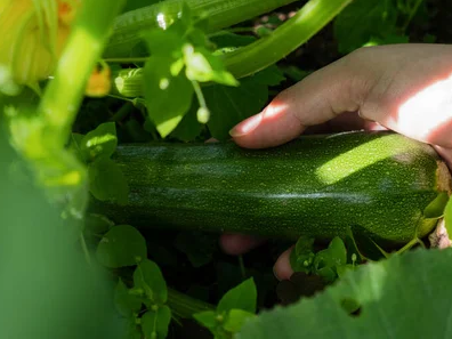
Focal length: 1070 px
Depth estimate for the spot at pixel (289, 162), please. A rough figure will do.
Answer:
48cm
Depth estimate for the spot at pixel (35, 53), please. A rough figure will do.
Answer:
36cm
Depth estimate for the green zucchini seen at (287, 186), please. A rough figure will do.
Answer:
47cm
Depth estimate for the spot at pixel (308, 55), please. A rough figure will do.
Answer:
60cm
